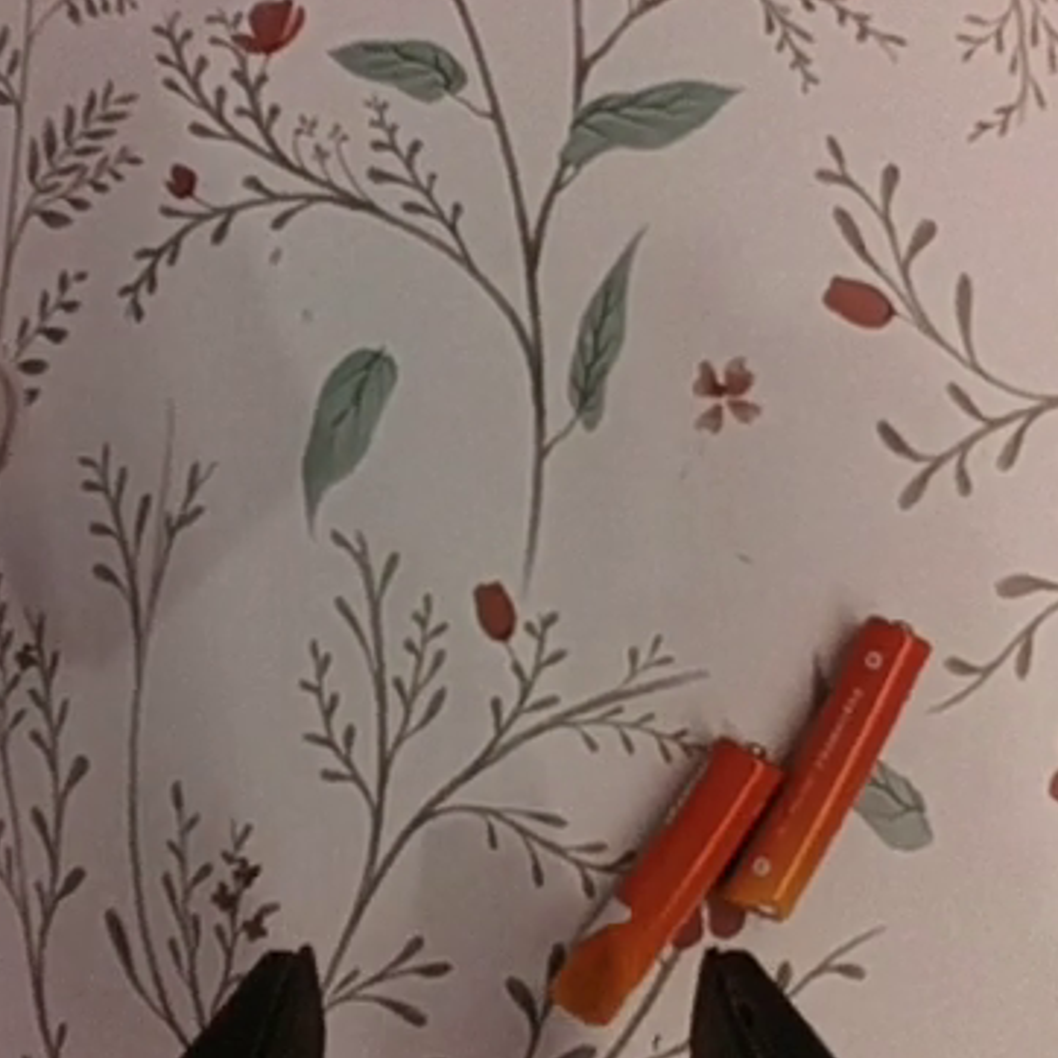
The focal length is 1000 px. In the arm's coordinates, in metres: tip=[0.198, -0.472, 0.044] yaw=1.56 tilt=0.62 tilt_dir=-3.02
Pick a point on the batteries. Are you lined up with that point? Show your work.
Batteries: pixel (667, 881)
Where the gripper would land, going straight down: (533, 915)
Error right in the picture ≈ 0.018 m
Error up in the picture ≈ 0.006 m
Picture right, in the arm's axes = (cos(yaw), sin(yaw)) = (cos(1.56), sin(1.56)) = (0.011, 1.000)
Picture up, in the arm's axes = (-sin(yaw), cos(yaw)) = (-1.000, 0.011)
Move = error right * picture right + error up * picture up = 0.018 * (0.011, 1.000) + 0.006 * (-1.000, 0.011) = (-0.006, 0.018) m
Goal = tip + move = (0.198, -0.472) + (-0.006, 0.018) = (0.192, -0.454) m
Distance to move = sqrt((-0.006)^2 + 0.018^2) = 0.019 m
Lined up (within 0.02 m)? 0.019 < 0.02, so yes
